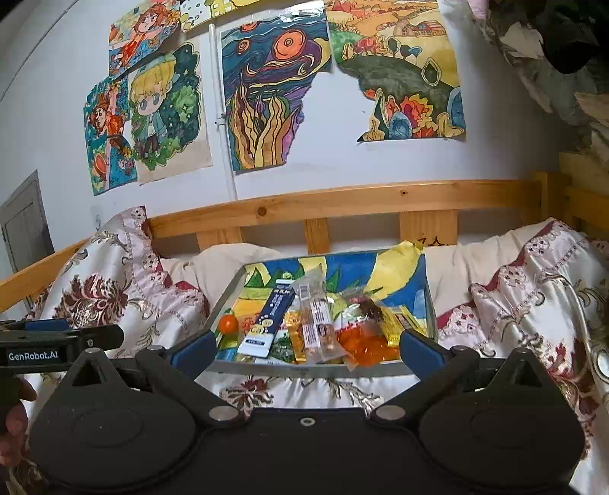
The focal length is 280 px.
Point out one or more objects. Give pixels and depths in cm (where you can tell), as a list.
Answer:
- wooden bed rail (343, 198): 52.7 cm
- dark blue packet (270, 320): 41.5 cm
- floral satin blanket (533, 305): 28.3 cm
- shallow grey tray (228, 293): 52.6 cm
- orange ball (228, 324): 41.7 cm
- clear wrapped bar (316, 316)

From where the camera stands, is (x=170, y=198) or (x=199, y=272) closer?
(x=199, y=272)

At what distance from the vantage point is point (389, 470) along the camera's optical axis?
39 mm

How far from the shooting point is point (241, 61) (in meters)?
0.519

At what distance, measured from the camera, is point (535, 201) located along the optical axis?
1.431ft

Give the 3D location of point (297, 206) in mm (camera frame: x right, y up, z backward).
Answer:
(-20, 111, -551)

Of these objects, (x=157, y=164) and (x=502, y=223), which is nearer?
(x=502, y=223)

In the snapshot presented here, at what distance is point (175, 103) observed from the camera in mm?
581

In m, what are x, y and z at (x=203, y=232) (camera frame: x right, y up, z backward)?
(-0.239, 0.070, -0.620)

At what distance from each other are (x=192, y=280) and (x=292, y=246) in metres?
0.217

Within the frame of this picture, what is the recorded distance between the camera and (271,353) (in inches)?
15.03

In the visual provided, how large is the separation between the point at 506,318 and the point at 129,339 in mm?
569

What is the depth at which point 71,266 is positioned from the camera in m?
0.410

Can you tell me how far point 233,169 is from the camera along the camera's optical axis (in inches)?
24.38

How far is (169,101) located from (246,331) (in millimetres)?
603

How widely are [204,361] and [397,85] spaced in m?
0.595

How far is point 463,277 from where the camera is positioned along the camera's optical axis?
40.2cm
